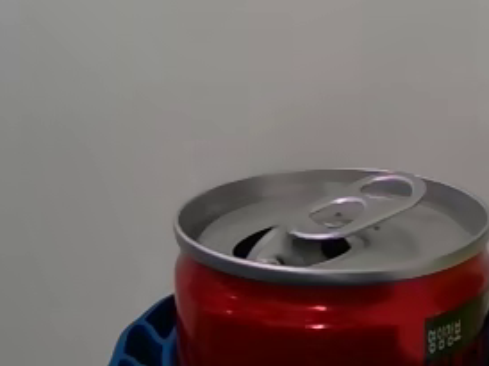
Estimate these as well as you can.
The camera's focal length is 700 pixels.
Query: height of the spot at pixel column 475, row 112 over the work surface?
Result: Measured up from the work surface, the spot at pixel column 475, row 112 is at 0.0 cm.
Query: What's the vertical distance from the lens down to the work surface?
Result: The camera is 23.4 cm above the work surface.
